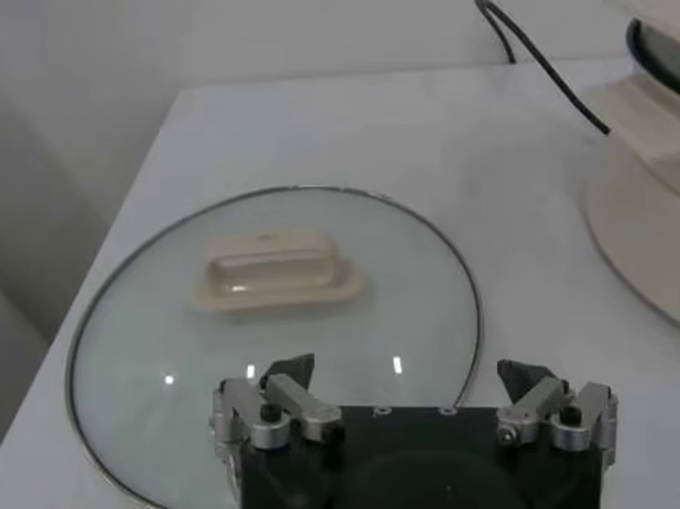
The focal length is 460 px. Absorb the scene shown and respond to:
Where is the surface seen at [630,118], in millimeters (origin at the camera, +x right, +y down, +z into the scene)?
(163, -76, 242)

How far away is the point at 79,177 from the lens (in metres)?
0.663

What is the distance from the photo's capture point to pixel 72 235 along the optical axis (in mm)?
722

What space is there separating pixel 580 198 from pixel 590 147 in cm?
9.4

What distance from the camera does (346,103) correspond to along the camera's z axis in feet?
1.791

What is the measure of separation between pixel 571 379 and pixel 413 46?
1.547ft

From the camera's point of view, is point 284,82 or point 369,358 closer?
point 369,358

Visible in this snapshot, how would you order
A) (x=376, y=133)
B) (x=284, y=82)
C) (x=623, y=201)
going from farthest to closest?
(x=284, y=82) → (x=376, y=133) → (x=623, y=201)

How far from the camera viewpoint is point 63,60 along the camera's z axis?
0.568 metres

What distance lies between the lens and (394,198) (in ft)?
1.334

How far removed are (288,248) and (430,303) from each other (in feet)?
0.346

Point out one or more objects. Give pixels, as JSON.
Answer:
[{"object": "glass lid", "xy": [146, 374]}]

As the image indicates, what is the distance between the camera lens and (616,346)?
0.899 feet

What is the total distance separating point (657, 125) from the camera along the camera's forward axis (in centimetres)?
23.1

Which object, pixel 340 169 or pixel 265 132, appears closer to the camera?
pixel 340 169

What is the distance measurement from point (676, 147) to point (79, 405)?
36.2cm

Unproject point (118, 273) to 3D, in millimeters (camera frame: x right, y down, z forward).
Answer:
(-169, 15, 365)

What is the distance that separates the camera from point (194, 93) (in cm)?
59.1
